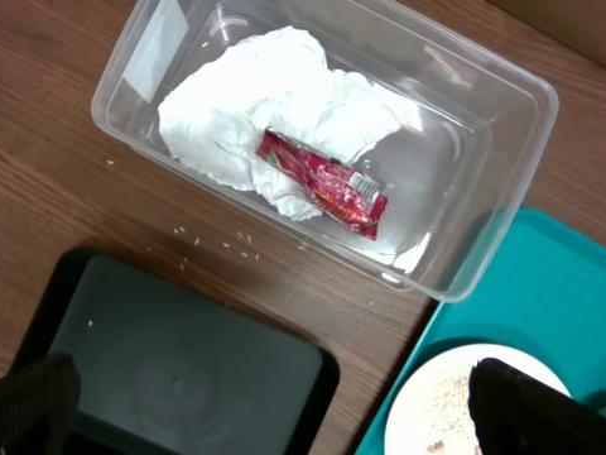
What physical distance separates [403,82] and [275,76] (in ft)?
0.409

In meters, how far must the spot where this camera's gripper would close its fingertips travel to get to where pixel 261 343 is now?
0.314

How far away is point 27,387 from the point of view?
0.238ft

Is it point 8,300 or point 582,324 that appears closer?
point 8,300

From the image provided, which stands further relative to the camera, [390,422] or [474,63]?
[390,422]

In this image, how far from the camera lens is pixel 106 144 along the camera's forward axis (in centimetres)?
39.3

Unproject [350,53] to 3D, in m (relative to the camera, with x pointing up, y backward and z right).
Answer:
(0.168, -0.400, 0.045)

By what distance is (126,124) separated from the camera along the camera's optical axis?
0.346m

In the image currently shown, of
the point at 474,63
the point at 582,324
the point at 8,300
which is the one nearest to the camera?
the point at 474,63

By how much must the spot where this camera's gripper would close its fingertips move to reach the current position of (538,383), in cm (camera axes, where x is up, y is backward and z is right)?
(0.4, 1.4, 5.2)

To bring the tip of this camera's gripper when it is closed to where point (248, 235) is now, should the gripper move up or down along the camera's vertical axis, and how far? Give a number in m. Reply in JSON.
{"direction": "up", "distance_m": 0.026}

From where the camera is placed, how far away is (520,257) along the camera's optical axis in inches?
16.62

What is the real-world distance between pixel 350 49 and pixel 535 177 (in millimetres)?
227

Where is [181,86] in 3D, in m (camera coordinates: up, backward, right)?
(0.132, -0.377, -0.114)

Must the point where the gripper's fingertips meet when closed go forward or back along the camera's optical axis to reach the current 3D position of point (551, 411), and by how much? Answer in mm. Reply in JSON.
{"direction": "back", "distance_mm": 23}

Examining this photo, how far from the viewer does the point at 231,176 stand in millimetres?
384

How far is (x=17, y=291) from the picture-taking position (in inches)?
15.00

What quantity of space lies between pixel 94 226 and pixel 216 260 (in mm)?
125

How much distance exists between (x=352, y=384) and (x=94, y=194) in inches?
12.45

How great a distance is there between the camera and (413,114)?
412 mm

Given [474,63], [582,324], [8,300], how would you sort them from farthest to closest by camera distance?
[582,324]
[8,300]
[474,63]

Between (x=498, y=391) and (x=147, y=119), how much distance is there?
0.369 meters

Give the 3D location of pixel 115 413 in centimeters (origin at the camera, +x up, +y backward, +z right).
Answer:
(-18.0, -38.2, -18.1)

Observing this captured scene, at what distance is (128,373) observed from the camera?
38.4 cm

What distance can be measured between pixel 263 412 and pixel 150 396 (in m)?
0.110

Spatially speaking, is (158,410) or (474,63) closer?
(474,63)

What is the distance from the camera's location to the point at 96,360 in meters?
0.382
